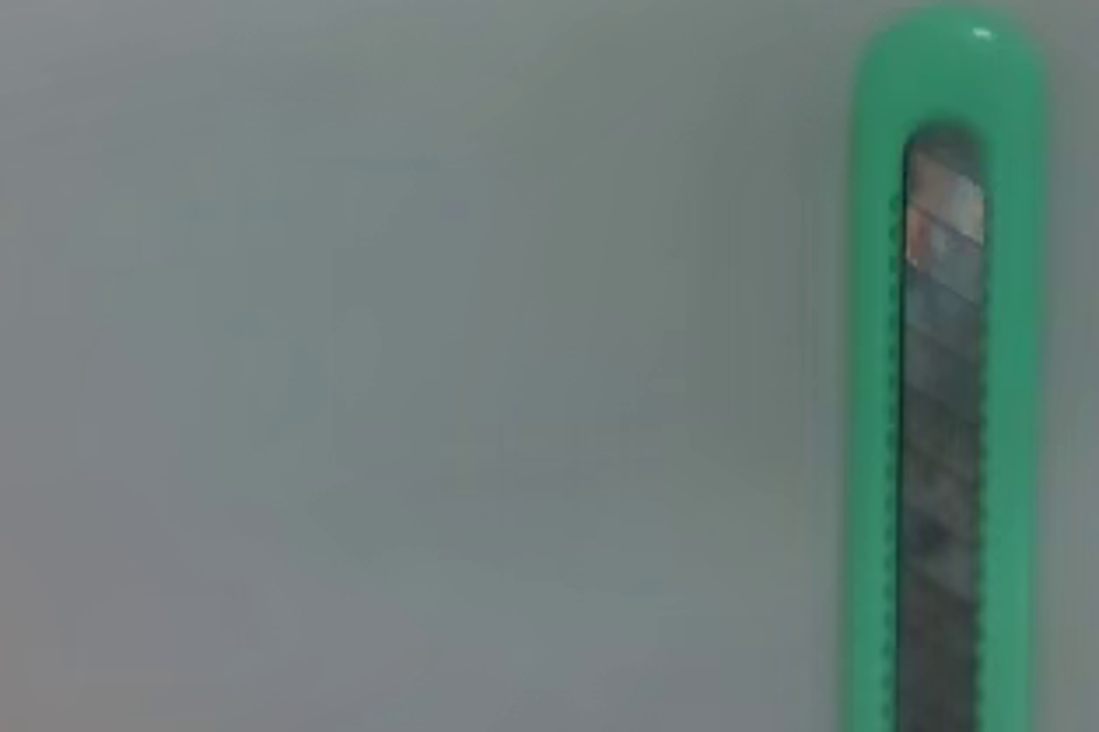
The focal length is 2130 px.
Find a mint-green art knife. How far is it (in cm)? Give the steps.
Pixel: (950, 99)
Opposite edges: (849, 494), (1035, 497)
Span in the image = √((1035 - 849)² + (497 - 494)²) = 186 px
Real span ≈ 1.5 cm
Distance = focal length · real span / span in the image = 2130 · 1.5 / 186 = 17.2 cm
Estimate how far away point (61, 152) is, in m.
0.191
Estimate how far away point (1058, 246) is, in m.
0.181
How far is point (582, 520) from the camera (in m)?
0.188
